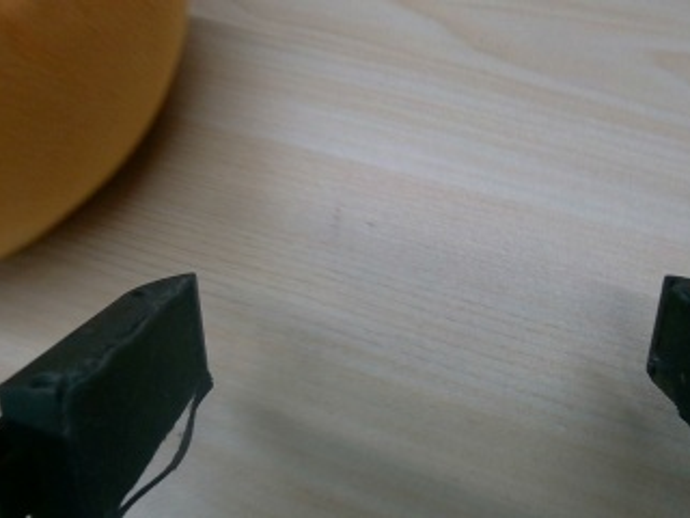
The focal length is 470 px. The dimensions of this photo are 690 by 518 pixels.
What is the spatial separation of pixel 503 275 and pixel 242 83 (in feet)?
0.335

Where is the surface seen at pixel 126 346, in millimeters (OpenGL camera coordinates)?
(-29, -12, -65)

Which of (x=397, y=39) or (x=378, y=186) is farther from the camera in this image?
(x=397, y=39)

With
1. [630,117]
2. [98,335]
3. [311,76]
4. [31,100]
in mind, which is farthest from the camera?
[311,76]

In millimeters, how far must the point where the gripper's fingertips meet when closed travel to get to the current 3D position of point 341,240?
25

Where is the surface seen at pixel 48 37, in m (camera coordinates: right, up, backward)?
(-0.054, 0.040, -0.090)

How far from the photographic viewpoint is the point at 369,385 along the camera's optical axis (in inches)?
4.18

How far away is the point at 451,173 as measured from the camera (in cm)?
12.8

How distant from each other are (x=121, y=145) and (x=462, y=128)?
0.297 feet

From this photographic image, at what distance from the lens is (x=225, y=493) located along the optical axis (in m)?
0.101

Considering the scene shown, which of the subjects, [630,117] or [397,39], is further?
[397,39]

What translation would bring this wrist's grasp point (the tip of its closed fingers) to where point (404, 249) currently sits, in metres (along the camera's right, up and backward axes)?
(-0.003, 0.009, -0.009)

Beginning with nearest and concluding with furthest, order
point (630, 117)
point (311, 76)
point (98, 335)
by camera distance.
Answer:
point (98, 335), point (630, 117), point (311, 76)

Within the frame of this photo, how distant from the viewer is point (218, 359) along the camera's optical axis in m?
0.114

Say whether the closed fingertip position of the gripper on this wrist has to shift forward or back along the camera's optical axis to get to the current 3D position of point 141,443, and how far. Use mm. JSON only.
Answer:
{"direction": "back", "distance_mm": 43}

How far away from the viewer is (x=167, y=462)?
0.344 feet

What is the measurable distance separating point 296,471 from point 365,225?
0.201 feet

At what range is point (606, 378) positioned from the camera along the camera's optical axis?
0.100m

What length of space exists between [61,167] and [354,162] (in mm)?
70

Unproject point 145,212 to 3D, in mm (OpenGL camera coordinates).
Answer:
(-55, 13, -136)

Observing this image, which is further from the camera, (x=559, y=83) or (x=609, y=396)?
(x=559, y=83)

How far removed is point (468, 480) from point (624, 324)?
0.051 metres

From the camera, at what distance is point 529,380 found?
0.102m

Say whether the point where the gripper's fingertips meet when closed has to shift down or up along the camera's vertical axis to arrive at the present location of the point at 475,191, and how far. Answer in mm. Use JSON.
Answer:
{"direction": "up", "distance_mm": 25}

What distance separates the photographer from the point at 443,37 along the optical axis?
152mm

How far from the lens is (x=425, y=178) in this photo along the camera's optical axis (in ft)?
0.422

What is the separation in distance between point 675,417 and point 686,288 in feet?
0.130
